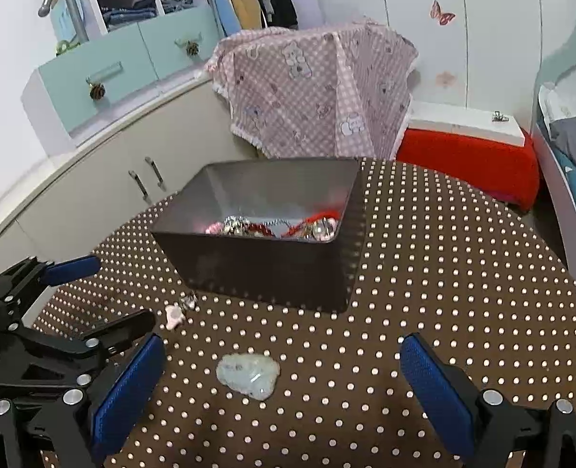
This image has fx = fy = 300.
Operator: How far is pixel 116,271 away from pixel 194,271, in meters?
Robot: About 0.134m.
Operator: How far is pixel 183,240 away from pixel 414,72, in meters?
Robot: About 1.525m.
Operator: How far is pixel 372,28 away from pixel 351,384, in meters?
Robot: About 1.200m.
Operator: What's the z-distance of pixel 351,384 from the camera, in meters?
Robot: About 0.156m.
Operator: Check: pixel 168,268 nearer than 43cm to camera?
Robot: Yes.
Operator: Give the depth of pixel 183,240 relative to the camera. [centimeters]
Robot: About 19.4cm.
